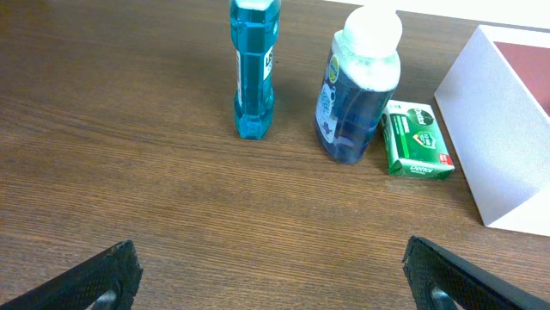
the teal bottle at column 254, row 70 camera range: 9.1 inches
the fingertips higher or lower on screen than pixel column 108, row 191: lower
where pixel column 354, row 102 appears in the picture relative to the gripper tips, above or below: above
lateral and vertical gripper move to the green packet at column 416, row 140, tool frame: right: 5.3 inches, down: 1.3 inches
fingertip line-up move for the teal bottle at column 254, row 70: left: 0.7 inches, up: 1.3 inches
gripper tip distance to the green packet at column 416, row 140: 8.9 inches
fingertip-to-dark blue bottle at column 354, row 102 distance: 6.5 inches
